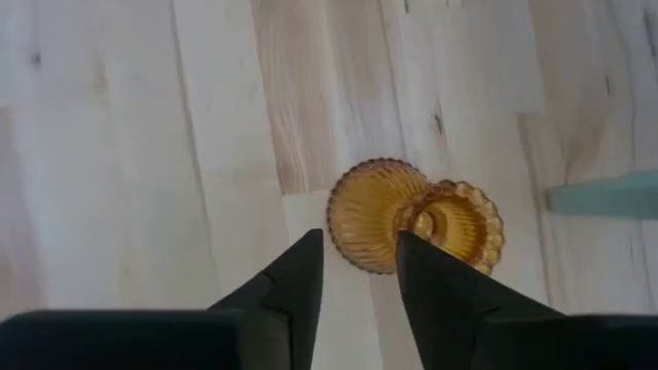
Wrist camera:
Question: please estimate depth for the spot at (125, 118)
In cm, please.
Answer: About 18.6 centimetres

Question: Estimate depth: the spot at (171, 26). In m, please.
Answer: About 0.189 metres

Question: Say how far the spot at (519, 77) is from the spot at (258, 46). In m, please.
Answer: About 0.162 metres

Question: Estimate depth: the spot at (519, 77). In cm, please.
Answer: About 20.9 centimetres

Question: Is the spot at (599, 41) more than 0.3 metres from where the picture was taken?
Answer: No

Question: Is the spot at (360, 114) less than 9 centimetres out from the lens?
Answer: No

